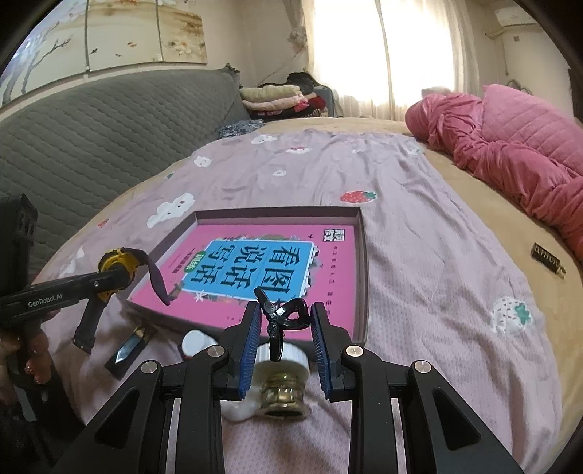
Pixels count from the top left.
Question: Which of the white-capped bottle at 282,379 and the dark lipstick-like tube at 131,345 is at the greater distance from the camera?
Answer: the dark lipstick-like tube

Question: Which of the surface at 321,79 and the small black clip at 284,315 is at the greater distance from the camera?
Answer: the surface at 321,79

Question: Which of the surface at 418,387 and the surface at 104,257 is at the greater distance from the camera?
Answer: the surface at 104,257

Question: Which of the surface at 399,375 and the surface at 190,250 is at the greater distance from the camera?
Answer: the surface at 190,250

